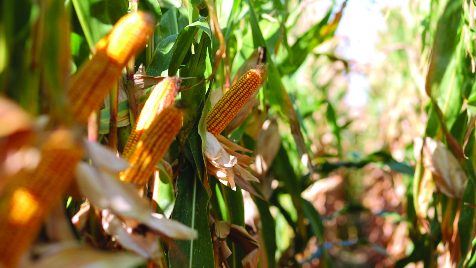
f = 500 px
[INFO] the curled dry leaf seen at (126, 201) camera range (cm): 60
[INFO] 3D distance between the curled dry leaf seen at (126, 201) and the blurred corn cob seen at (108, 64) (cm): 17
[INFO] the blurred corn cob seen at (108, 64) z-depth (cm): 61
